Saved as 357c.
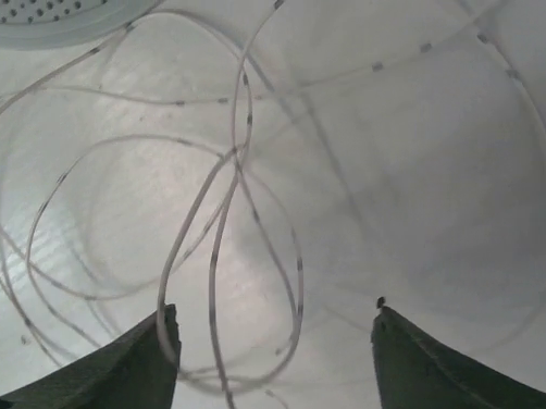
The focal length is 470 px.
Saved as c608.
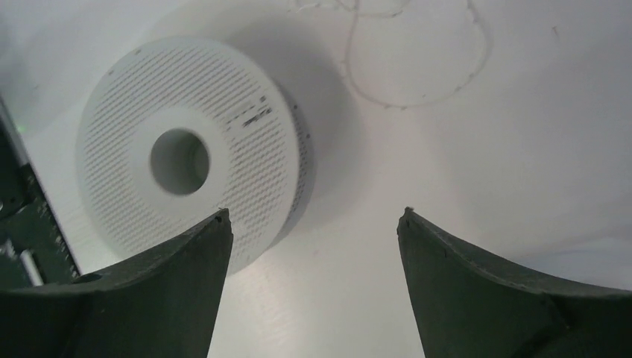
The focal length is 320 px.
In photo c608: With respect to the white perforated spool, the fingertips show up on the right side of the frame.
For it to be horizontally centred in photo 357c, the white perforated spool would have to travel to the right.
